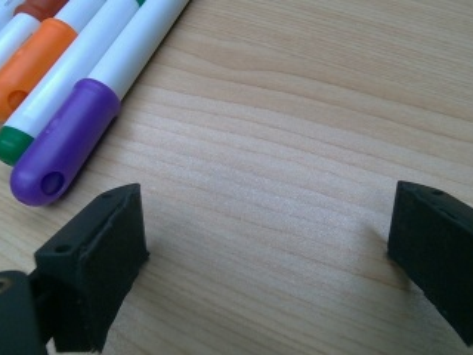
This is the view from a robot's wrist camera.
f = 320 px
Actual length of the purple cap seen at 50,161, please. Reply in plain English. around 4.7 centimeters
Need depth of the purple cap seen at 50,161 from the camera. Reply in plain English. About 9.8 centimeters from the camera.
